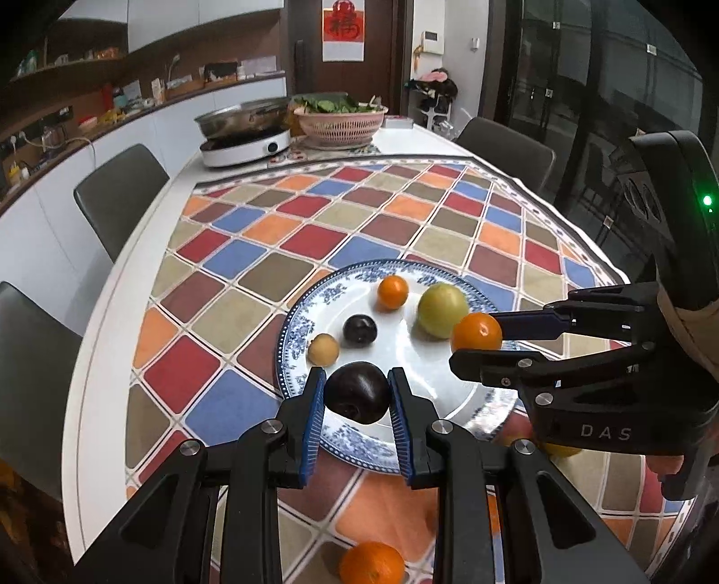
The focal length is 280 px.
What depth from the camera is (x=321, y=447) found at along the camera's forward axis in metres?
0.18

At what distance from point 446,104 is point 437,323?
2104mm

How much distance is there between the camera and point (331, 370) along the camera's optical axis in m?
0.22

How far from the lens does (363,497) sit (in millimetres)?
160

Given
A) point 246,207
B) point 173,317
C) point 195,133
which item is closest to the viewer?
point 173,317

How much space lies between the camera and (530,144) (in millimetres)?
555

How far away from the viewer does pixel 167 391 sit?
0.672ft

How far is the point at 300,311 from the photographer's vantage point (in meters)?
0.26

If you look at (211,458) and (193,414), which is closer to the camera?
(211,458)

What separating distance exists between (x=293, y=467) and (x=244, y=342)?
203 millimetres

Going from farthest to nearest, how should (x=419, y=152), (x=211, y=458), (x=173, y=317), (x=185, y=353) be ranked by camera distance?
1. (x=419, y=152)
2. (x=173, y=317)
3. (x=185, y=353)
4. (x=211, y=458)

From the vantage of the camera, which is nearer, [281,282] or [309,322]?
[309,322]

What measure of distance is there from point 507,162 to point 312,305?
71.4cm

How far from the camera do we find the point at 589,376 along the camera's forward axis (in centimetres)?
7.5

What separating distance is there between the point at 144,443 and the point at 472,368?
265mm

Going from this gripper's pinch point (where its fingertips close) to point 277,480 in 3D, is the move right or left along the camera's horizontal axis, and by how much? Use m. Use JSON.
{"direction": "left", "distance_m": 0.021}

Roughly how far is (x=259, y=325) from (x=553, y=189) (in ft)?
5.55

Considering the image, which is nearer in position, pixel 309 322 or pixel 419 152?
pixel 309 322

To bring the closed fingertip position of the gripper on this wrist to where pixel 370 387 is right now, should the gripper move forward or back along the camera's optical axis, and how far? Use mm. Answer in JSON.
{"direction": "back", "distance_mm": 26}

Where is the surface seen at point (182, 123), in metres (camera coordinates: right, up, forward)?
(-1.089, 1.139, 1.186)

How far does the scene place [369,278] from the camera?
0.29m

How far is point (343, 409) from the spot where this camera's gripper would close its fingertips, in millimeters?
27

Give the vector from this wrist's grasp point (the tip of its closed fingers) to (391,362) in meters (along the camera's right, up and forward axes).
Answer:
(0.030, -0.013, 0.100)

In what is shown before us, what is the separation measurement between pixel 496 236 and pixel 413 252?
15.2 cm

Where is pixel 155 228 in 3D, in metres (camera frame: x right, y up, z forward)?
(-0.370, 0.141, 0.396)

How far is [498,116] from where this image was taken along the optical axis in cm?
136.4

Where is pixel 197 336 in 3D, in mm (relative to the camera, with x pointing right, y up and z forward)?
(-162, -32, 248)
